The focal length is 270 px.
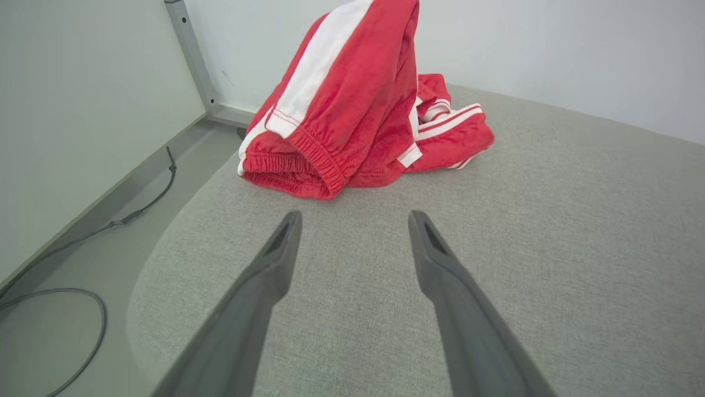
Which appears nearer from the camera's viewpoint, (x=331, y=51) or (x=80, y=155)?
(x=331, y=51)

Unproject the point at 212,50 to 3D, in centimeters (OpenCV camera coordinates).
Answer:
(-38.7, -39.1, 73.9)

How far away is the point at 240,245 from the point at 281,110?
11.8 centimetres

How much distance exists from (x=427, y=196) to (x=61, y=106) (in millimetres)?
663

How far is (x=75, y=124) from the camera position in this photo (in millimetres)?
497

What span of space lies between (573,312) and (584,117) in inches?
12.08

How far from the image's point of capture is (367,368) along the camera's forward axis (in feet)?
0.58

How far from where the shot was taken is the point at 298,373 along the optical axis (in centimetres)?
17.4

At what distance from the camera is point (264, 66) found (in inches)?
28.45

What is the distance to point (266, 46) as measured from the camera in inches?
26.74

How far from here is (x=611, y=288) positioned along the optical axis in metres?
0.20

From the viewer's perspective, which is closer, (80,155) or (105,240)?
(80,155)

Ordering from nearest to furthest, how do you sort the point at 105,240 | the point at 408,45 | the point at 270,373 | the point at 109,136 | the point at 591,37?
the point at 270,373 < the point at 408,45 < the point at 591,37 < the point at 109,136 < the point at 105,240

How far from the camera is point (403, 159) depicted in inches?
10.60

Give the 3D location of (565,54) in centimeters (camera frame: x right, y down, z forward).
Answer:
(40.4, -25.8, 49.1)

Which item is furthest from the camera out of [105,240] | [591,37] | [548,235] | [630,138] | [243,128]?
[243,128]

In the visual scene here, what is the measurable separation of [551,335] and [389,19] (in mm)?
250

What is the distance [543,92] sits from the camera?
0.55m

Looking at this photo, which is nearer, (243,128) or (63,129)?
(63,129)

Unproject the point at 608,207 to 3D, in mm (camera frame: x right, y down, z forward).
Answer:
(249, 16, 251)

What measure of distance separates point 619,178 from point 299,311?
1.150 ft

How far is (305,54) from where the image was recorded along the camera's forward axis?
0.654 ft

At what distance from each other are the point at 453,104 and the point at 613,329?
0.29 meters
